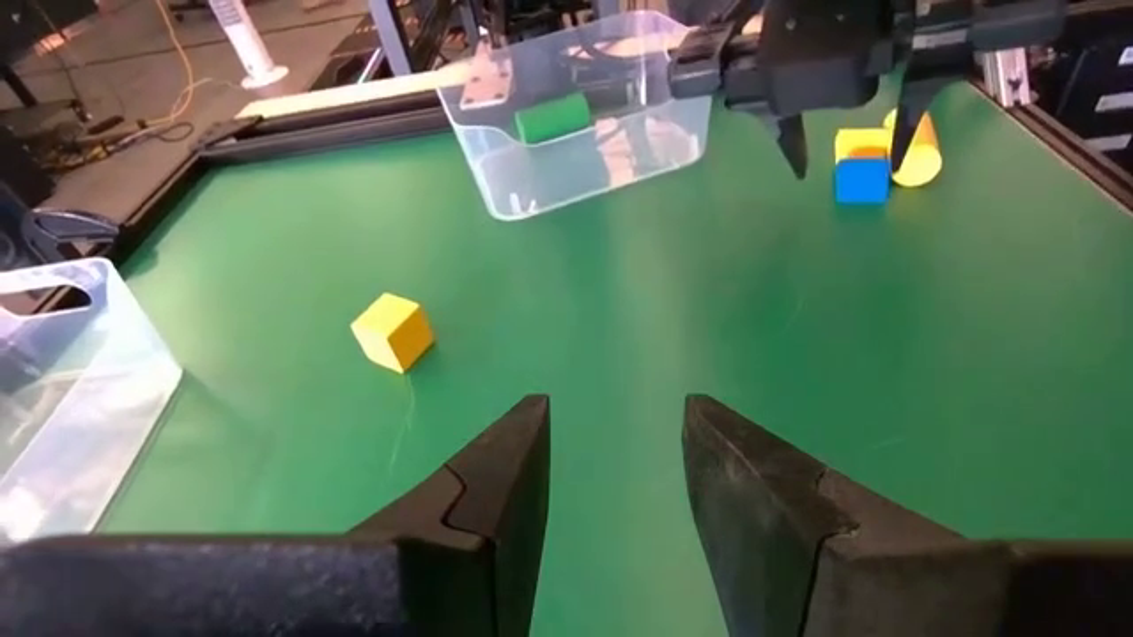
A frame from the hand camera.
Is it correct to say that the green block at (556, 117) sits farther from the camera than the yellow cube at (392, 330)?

Yes.

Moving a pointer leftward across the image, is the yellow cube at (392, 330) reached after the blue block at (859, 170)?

Yes.

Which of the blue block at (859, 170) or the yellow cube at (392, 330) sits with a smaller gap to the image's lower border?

The yellow cube.

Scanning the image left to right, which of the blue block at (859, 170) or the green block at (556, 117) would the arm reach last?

The blue block.

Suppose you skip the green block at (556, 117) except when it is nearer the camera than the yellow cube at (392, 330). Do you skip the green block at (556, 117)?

Yes.

